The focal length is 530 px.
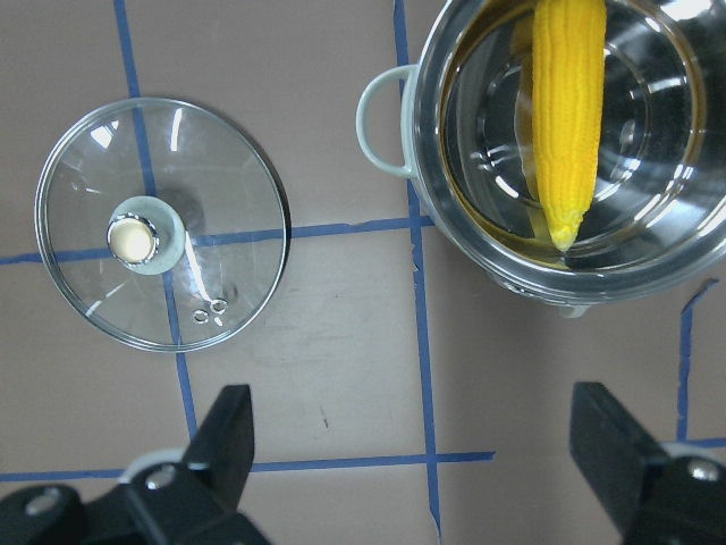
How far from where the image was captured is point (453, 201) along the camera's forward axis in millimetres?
344

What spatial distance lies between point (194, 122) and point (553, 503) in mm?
499

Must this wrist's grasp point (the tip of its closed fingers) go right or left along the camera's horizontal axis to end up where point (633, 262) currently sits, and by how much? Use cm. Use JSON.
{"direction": "right", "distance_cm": 16.4}

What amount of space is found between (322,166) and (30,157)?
0.897ft

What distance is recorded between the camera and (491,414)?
0.511 metres

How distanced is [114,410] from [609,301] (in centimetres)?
47.6

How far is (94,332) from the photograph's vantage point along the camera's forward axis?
0.523 metres

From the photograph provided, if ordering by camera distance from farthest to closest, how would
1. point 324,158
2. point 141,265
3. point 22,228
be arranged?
point 22,228 → point 324,158 → point 141,265

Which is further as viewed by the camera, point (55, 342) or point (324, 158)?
point (55, 342)

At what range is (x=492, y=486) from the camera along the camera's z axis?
0.527 metres

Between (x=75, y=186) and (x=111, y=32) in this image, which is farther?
(x=75, y=186)

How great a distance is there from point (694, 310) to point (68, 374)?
0.603 metres

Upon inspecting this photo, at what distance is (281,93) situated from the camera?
461 mm

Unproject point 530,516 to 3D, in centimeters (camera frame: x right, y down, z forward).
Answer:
(15.8, 24.6, 53.0)

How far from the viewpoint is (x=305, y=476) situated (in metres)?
0.540

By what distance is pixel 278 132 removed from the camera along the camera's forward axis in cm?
46.9

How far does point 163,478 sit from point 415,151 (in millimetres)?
270

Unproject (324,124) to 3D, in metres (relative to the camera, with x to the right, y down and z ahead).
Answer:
(-0.041, -0.128, 0.464)

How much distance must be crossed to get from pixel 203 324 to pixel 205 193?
0.126 meters

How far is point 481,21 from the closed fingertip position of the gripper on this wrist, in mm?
272

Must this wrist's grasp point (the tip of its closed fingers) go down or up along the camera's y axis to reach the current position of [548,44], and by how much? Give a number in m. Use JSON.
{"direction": "up", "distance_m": 0.191}

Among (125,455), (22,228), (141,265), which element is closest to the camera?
(141,265)

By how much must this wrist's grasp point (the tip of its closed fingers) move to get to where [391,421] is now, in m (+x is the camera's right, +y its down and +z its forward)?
(0.008, 0.109, 0.361)

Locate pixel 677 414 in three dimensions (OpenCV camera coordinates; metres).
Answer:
(0.287, 0.136, 0.497)

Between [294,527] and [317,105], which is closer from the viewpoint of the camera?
[317,105]

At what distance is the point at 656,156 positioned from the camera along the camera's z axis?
1.325 ft

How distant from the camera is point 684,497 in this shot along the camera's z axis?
92 millimetres
